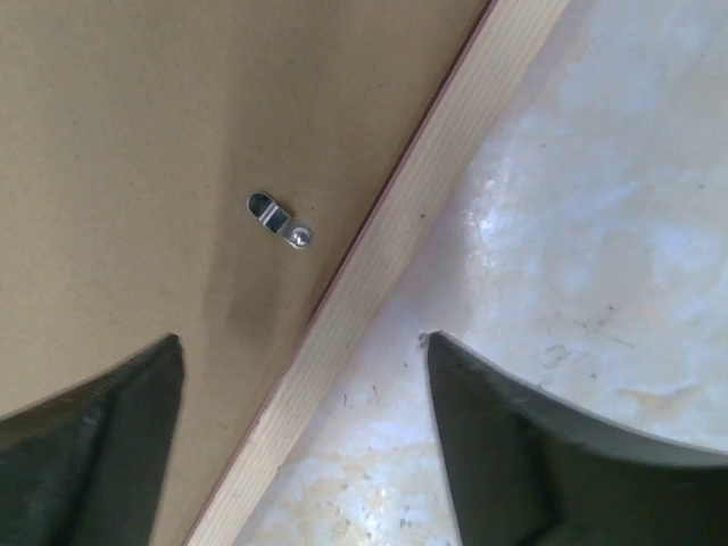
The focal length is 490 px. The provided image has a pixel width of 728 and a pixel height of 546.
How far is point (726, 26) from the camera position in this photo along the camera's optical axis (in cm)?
14.4

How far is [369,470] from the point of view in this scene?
193mm

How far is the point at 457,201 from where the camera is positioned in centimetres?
16.0

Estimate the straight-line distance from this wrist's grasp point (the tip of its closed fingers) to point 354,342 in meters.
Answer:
0.03

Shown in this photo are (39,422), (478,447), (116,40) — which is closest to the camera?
(39,422)

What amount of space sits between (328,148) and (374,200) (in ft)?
0.07

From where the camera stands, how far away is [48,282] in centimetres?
17.0

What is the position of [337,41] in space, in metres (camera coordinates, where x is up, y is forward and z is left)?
(0.068, 0.145, 0.008)

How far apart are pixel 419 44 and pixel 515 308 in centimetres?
9.0

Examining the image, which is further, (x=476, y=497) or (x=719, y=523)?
(x=476, y=497)

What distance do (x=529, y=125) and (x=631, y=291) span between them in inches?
2.56

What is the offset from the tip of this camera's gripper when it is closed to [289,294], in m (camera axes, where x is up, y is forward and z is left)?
(0.014, 0.022, 0.008)

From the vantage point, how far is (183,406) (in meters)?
0.18

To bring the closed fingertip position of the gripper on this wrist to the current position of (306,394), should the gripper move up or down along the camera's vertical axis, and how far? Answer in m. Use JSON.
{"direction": "down", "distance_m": 0.024}

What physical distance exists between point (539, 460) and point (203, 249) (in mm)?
126

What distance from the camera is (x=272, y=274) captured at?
16.8 cm

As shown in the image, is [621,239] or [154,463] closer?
[154,463]

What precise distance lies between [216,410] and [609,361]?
5.64 inches

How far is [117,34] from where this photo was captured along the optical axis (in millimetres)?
144

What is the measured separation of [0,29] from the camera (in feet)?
0.47

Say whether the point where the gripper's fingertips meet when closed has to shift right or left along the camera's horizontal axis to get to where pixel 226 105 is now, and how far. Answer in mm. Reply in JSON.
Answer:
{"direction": "left", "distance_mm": 25}

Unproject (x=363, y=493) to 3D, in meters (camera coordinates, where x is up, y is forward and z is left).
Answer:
(-0.088, 0.197, 0.001)

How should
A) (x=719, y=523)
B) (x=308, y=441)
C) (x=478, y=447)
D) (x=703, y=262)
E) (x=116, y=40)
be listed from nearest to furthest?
(x=719, y=523) → (x=478, y=447) → (x=116, y=40) → (x=703, y=262) → (x=308, y=441)

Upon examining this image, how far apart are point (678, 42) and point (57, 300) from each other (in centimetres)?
21.6

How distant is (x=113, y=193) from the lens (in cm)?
15.9

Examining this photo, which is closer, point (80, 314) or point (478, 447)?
point (478, 447)

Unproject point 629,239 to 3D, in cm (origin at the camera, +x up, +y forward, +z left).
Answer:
(1.1, 16.3, -8.3)
